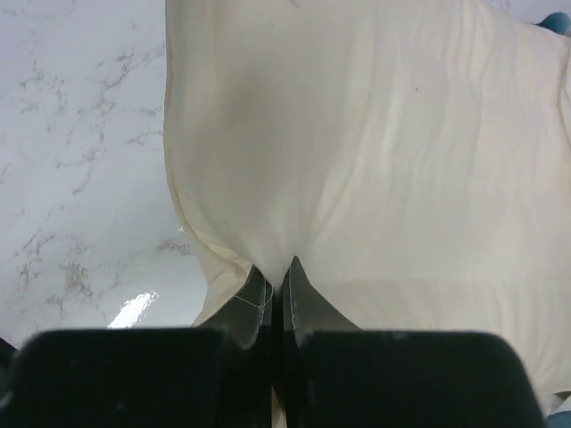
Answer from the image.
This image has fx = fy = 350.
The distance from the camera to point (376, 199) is 19.2 centimeters.
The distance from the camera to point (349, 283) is 18.3 centimeters.
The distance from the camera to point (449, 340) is 3.3 centimeters.
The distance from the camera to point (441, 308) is 20.0 centimeters.
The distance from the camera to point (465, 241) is 21.4 centimeters.
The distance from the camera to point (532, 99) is 24.1 centimeters.
